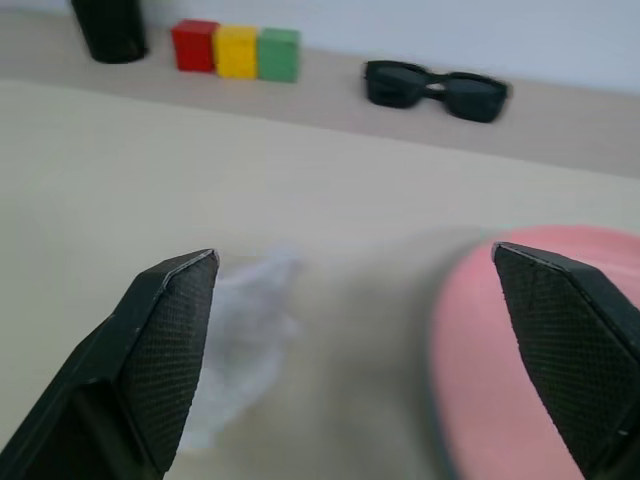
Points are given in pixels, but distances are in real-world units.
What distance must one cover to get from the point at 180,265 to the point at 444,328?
111mm

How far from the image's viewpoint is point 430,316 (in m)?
0.19

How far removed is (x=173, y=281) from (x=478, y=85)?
0.39 metres

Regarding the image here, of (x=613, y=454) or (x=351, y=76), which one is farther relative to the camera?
(x=351, y=76)

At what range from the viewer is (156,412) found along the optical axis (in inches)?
2.60

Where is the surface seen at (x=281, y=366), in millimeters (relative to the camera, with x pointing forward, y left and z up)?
(162, 15, -52)

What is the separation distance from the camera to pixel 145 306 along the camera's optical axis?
0.07 meters

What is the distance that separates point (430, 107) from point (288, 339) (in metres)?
0.31

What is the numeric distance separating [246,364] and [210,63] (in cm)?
34.8

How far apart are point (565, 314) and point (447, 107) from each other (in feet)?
1.15

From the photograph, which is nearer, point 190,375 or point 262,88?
point 190,375

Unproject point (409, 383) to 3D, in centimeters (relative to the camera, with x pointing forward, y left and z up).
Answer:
(16.2, -3.8, -5.9)

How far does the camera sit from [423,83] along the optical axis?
0.39m

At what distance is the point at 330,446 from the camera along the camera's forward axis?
0.14 meters

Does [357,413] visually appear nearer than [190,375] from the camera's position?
No

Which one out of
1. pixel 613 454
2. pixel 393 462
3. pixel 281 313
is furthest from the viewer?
pixel 281 313

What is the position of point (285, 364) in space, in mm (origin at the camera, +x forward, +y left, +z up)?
(163, 13, -52)

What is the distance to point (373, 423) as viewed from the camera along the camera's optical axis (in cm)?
15.2

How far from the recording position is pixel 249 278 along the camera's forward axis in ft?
0.65

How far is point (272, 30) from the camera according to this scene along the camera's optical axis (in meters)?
0.40

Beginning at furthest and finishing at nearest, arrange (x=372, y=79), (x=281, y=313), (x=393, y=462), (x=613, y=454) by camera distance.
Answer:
(x=372, y=79) → (x=281, y=313) → (x=393, y=462) → (x=613, y=454)

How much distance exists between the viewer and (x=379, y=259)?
0.22m

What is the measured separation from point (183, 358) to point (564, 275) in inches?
2.92
